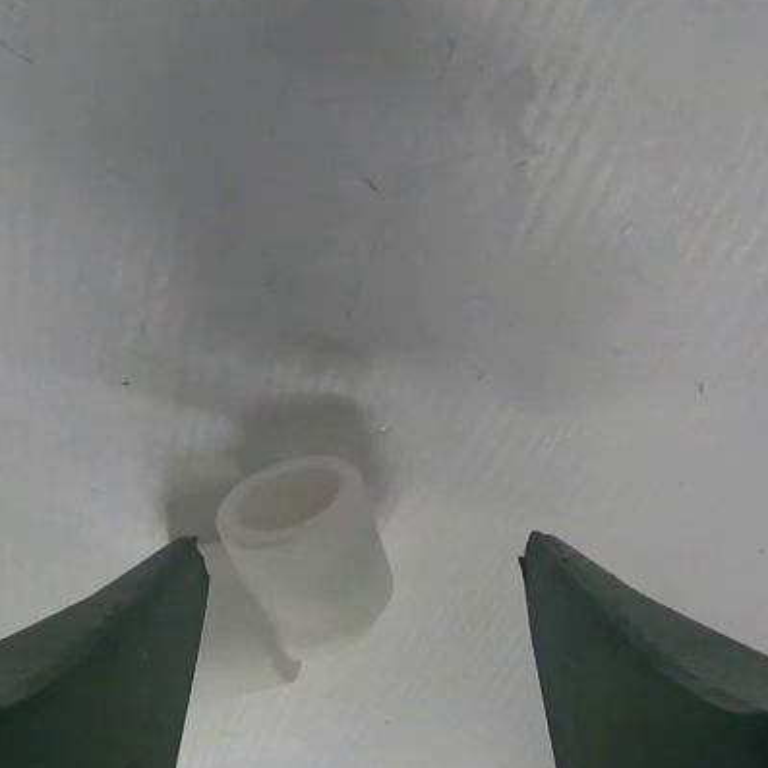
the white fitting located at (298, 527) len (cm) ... 4.4
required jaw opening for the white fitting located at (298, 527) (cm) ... 3.1
